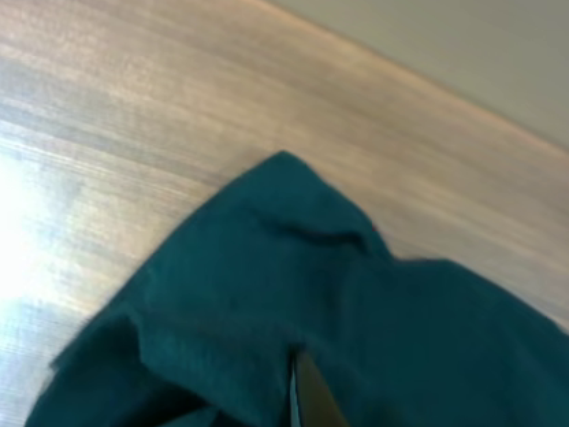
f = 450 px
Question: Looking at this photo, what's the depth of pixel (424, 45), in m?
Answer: The depth is 0.492m.

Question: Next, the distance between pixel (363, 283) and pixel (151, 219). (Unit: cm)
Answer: They're about 19.0cm apart.

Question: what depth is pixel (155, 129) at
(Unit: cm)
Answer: The depth is 39.7cm.

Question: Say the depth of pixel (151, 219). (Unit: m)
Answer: Somewhere near 0.368m.

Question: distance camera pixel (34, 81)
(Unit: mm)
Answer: 378mm or so.

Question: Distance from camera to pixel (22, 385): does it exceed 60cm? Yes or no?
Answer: no

